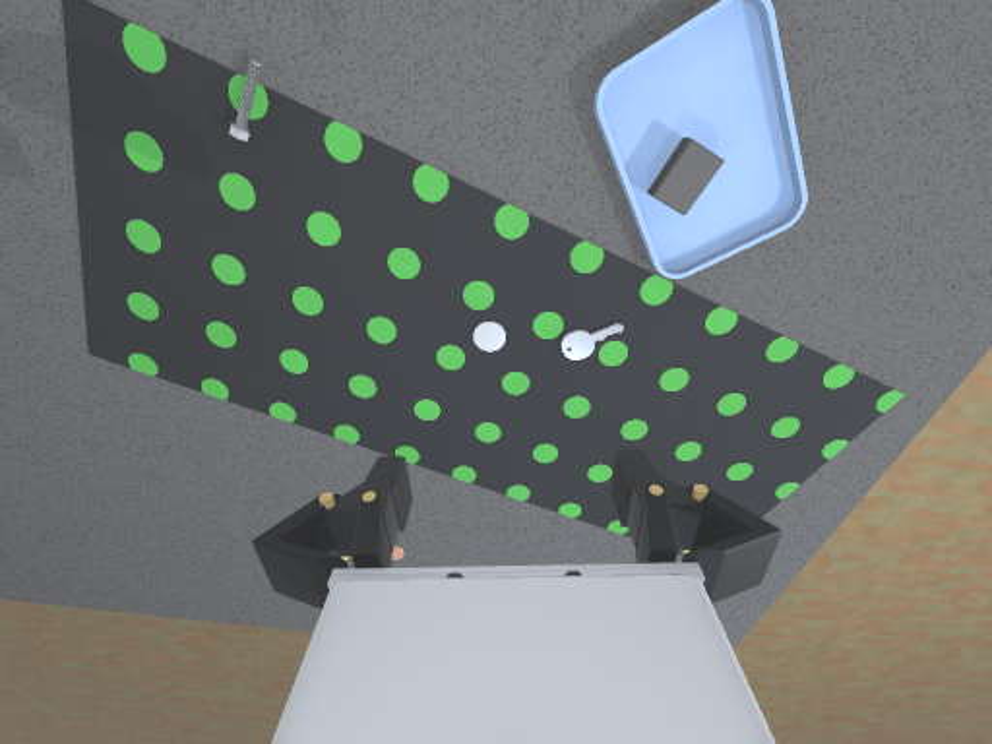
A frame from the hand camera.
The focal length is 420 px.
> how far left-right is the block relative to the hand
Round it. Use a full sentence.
To be in line with the block, the fingertips should slide 4 in right.
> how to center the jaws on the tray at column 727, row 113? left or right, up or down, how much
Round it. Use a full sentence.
Pointing the fingers straight at the tray calls for a shift of 5 in right and 5 in up.
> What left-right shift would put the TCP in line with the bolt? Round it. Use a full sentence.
Seen from the wrist camera, the bolt is offset from the fingertips by 6 in left.
